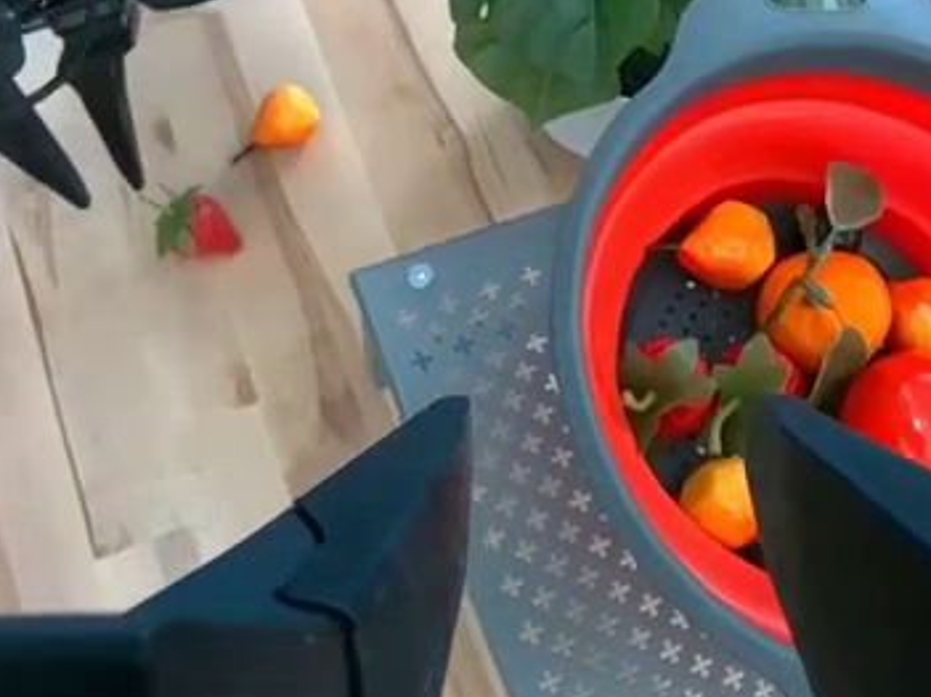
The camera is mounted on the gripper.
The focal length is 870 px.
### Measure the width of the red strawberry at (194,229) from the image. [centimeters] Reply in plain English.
A gripper closing on the red strawberry at (194,229) needs an opening of about 3.7 centimeters.

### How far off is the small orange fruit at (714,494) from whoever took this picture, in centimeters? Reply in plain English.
The distance between the lens and the small orange fruit at (714,494) is 26.7 centimeters.

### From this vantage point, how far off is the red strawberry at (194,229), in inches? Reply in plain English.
The estimated depth of the red strawberry at (194,229) from the camera is 17.1 inches.

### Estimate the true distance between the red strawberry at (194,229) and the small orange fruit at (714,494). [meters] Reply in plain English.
The 3D distance between the red strawberry at (194,229) and the small orange fruit at (714,494) comes to 0.298 meters.

